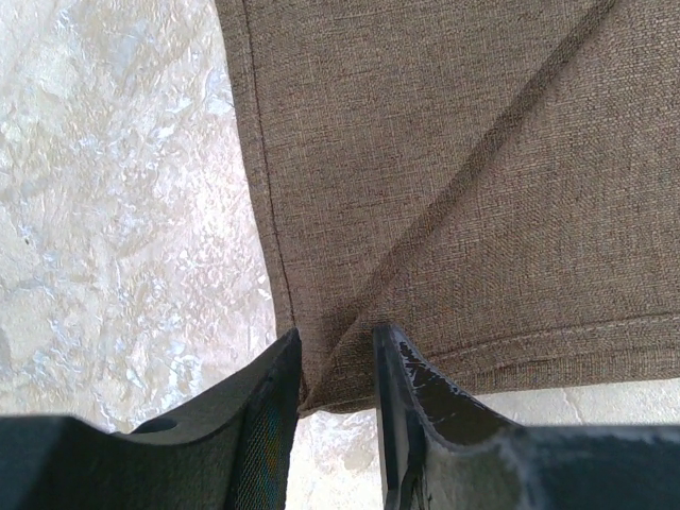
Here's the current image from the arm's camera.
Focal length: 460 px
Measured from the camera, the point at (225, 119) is 6.7 inches away.
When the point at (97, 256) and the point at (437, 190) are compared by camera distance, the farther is the point at (97, 256).
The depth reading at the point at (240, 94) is 6.5 inches.
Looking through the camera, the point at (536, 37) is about 5.8 inches away.
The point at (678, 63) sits 5.7 inches from the camera.
